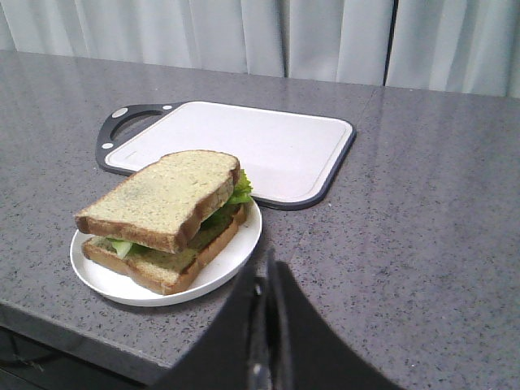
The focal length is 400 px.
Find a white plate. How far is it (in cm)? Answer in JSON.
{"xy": [118, 288], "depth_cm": 35.6}
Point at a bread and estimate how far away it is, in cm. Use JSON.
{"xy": [161, 217], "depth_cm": 33.6}
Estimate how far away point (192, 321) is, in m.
0.327
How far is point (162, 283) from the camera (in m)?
0.336
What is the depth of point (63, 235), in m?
0.427
